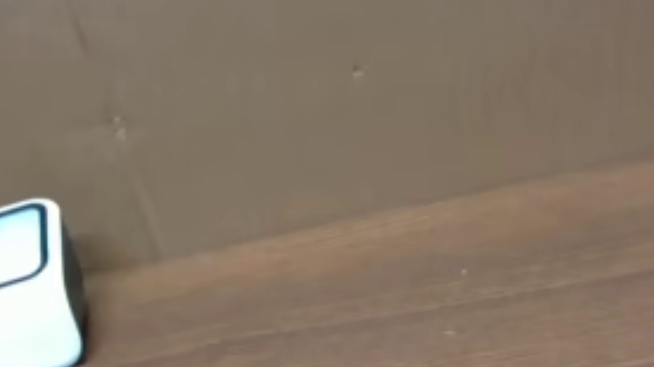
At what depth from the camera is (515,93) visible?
0.612 meters

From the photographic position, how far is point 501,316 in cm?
46.1

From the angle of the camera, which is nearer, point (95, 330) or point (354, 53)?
point (95, 330)

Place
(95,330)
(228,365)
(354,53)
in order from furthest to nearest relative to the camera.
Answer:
(354,53), (95,330), (228,365)

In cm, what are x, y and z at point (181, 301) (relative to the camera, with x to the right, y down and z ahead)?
(-11.0, 9.0, 56.8)

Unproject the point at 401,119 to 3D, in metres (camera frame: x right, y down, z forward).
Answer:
(0.057, -0.049, 0.617)

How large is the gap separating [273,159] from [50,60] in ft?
0.626

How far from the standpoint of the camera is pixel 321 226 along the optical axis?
2.113 feet

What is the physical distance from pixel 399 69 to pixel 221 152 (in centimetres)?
15.4

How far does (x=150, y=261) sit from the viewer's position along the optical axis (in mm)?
654

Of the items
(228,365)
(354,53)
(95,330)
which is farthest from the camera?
(354,53)

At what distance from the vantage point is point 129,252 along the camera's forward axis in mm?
653

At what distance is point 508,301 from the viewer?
47.3 cm

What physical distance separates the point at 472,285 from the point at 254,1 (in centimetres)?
26.3

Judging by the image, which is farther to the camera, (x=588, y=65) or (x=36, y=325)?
(x=588, y=65)

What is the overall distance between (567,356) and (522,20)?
0.280 metres

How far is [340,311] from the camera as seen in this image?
50.6cm

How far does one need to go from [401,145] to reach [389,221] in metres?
0.061

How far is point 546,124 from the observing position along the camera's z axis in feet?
2.036

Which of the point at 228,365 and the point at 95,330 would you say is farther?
the point at 95,330

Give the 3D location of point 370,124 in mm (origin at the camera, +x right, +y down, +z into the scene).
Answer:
(33, -45, 618)

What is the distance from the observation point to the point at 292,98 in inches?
24.02

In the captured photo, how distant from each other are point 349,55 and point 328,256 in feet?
0.506
